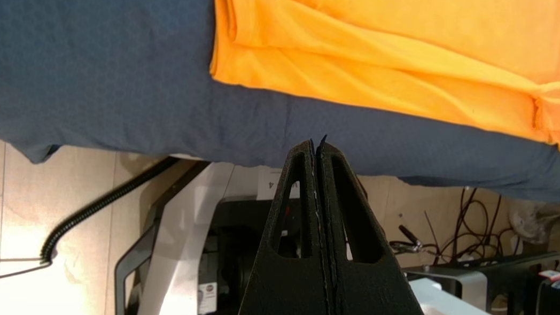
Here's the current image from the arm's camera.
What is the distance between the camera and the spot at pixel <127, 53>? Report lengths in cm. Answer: About 25.5 centimetres.
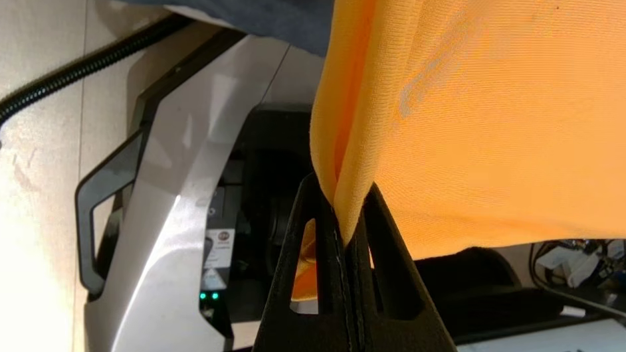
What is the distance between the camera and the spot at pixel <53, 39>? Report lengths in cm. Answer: About 56.5 centimetres.
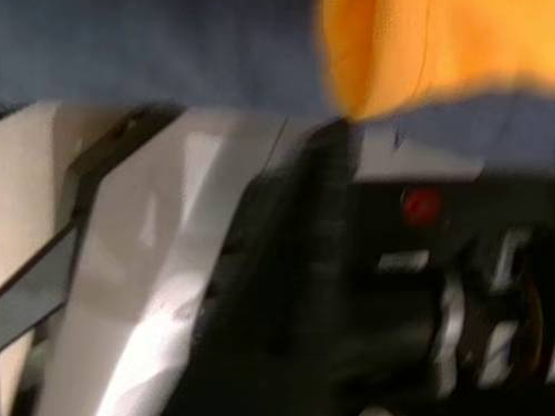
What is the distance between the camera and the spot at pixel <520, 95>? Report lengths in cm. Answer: About 16.1 centimetres.
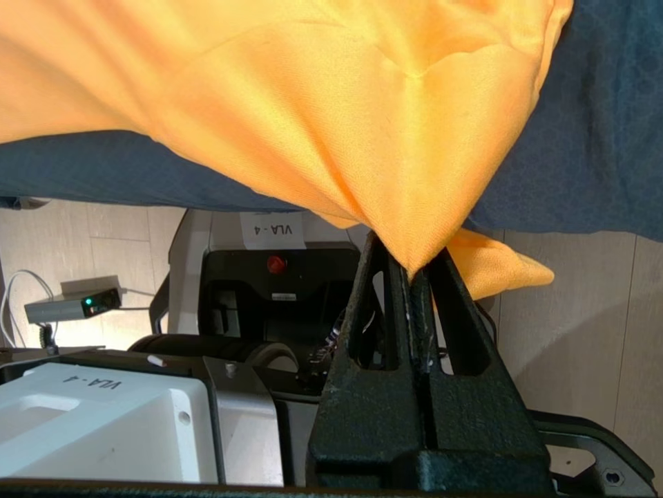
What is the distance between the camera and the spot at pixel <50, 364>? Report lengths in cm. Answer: About 45.0 centimetres.
